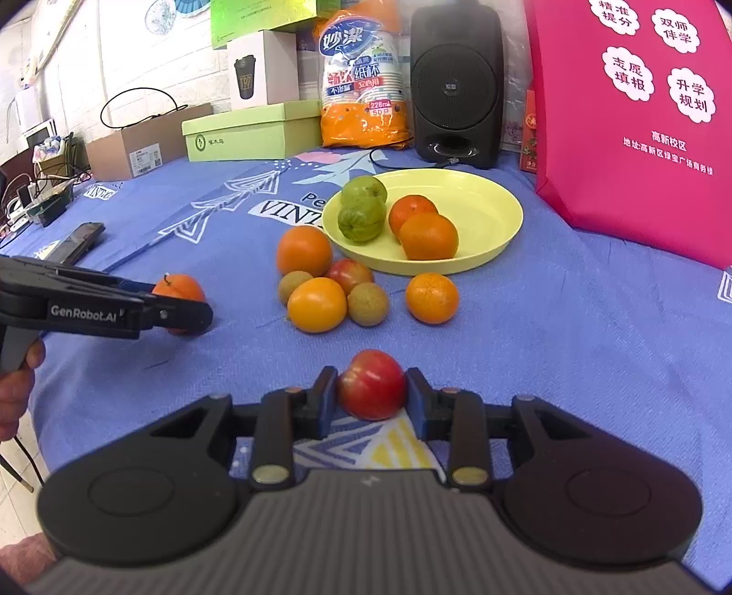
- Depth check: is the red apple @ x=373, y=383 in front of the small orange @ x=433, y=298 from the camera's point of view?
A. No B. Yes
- B.
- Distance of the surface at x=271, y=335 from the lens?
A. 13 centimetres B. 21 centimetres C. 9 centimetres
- B.
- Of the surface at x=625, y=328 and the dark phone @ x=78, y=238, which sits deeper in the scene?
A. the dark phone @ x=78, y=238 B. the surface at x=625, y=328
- A.
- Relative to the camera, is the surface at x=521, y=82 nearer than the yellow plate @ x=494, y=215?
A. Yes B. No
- B.
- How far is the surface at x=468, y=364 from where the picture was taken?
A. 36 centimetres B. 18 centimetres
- B.
